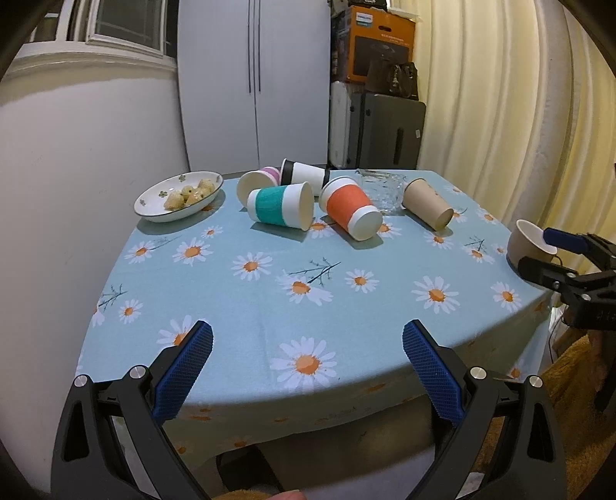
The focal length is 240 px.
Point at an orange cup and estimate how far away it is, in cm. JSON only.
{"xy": [352, 212], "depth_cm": 32.9}
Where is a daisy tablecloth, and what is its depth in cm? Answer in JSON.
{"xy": [270, 308], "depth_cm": 26.0}
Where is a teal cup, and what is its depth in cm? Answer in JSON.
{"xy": [281, 206], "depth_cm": 33.7}
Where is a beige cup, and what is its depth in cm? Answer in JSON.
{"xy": [427, 208], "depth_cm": 37.1}
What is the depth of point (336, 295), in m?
0.28
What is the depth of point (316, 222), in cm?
39.5
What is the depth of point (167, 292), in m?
0.27
